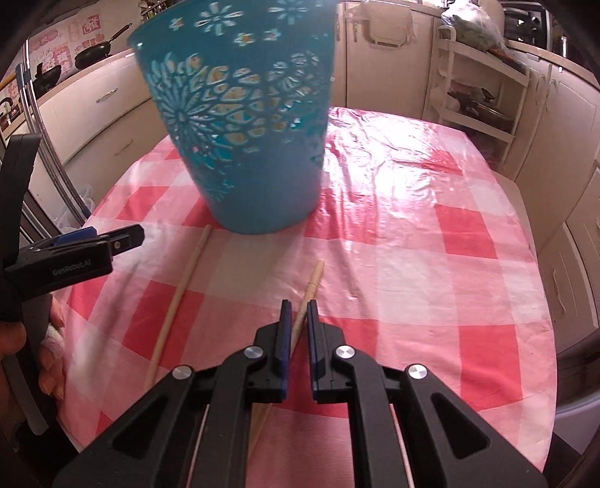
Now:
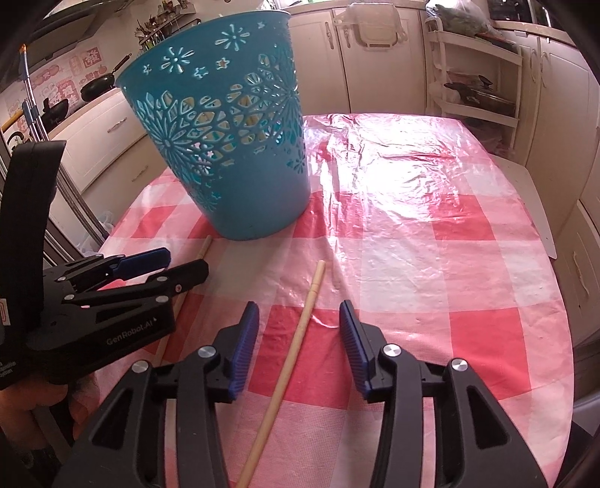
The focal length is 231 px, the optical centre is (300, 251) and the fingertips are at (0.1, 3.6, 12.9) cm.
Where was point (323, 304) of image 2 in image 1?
[341, 313]
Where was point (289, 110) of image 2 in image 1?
[324, 101]
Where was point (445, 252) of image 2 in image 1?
[454, 266]
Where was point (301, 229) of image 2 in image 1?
[313, 228]
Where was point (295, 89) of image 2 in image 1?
[332, 79]
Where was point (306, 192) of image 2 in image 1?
[319, 188]
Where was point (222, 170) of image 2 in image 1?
[243, 157]
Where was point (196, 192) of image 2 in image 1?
[205, 177]
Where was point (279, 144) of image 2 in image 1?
[308, 136]
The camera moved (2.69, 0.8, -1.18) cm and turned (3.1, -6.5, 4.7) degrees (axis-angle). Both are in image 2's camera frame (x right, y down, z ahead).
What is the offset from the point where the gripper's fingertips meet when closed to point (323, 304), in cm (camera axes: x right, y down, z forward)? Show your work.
In image 1: (341, 313)
Lens distortion: small
Corrected for the turn = (341, 313) rotated by (-3.1, 6.5, -4.7) degrees = (375, 324)
Disparity in x = 375 − 323 = 52 px
Pixels from centre = 375 − 300 = 75 px
Depth = (focal length × move right − pixels from centre × move ahead) ÷ disparity = (231 × 2.69 − 75 × (-1.18)) ÷ 52 = (621.39 − (-88.5)) ÷ 52 = 709.89 ÷ 52 = 13.7 cm
Right of the camera = (x − centre x) × depth ÷ focal length = (323 − 300) × 13.7 ÷ 231 = 1.4 cm
Down from the camera = (y − centre y) × depth ÷ focal length = (304 − 251) × 13.7 ÷ 231 = 3.1 cm
Offset = (right, down, depth) − fingertips = (1.4, 3.1, 13.7) − (0.1, 3.6, 12.9) = (1.3, -0.5, 0.8) cm
Between the fingers? maybe
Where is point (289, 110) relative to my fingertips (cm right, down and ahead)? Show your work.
In image 1: (324, 101)
Lens distortion: large, but it has little effect on this depth
Corrected for the turn = (324, 101) rotated by (-3.1, 6.5, -4.7) degrees = (338, 114)
Disparity in x = 338 − 289 = 49 px
Pixels from centre = 338 − 300 = 38 px
Depth = (focal length × move right − pixels from centre × move ahead) ÷ disparity = (231 × 2.69 − 38 × (-1.18)) ÷ 49 = (621.39 − (-44.84)) ÷ 49 = 666.23 ÷ 49 = 13.6 cm
Right of the camera ≈ -0.7 cm
Down from the camera ≈ -9.6 cm
Offset = (right, down, depth) − fingertips = (-0.7, -9.6, 13.6) − (0.1, 3.6, 12.9) = (-0.8, -13.2, 0.7) cm
Between the fingers? no
